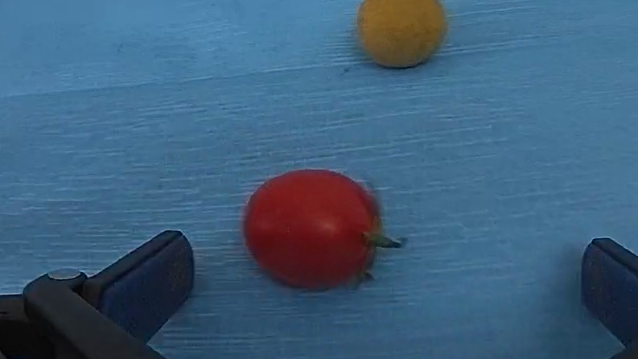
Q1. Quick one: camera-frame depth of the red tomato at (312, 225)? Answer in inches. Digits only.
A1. 5.2

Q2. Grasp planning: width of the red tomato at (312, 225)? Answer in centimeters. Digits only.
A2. 3.2

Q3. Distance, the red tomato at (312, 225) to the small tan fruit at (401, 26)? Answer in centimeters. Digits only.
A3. 7.3

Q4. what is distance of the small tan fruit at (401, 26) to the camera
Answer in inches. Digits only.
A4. 7.1

